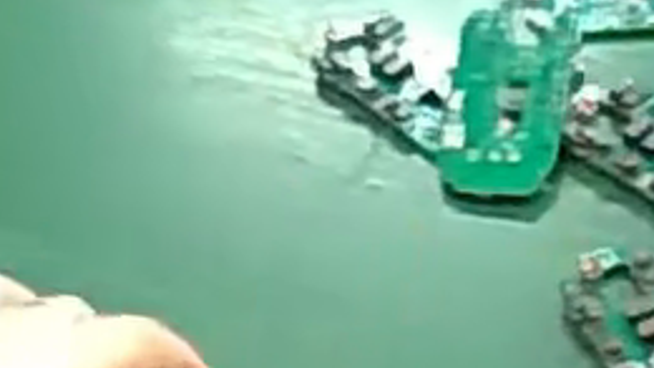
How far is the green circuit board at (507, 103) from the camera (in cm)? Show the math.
Edge pixels: (526, 7), (489, 204)
Physical size ≈ 7.7 cm
Size in pixels = √((526 − 489)² + (204 − 7)²) = 200 px
Focal length ≈ 1620 px
Distance from the camera = focal length × physical size ÷ size in pixels = 1620 × 7.7 ÷ 200 = 62.4 cm
